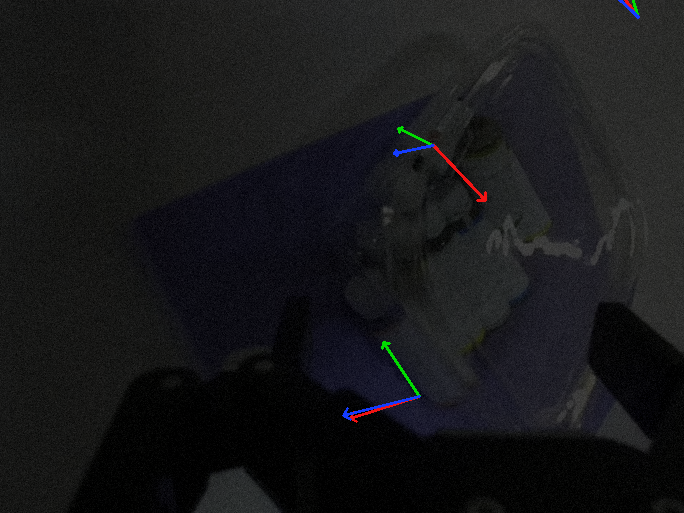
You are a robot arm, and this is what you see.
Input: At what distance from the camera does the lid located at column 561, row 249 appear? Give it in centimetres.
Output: 35.8
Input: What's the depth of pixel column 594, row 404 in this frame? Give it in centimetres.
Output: 36.9
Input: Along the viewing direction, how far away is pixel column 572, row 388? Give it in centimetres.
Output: 34.9
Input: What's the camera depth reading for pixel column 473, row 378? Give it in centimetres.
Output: 24.7
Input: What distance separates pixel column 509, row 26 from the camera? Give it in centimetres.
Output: 36.0
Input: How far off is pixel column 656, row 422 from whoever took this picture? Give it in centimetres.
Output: 12.7
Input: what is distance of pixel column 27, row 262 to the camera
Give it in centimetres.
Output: 16.8
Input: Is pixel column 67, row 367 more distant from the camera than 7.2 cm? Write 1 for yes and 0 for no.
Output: 1
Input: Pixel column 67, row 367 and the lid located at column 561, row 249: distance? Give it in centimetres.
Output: 30.8
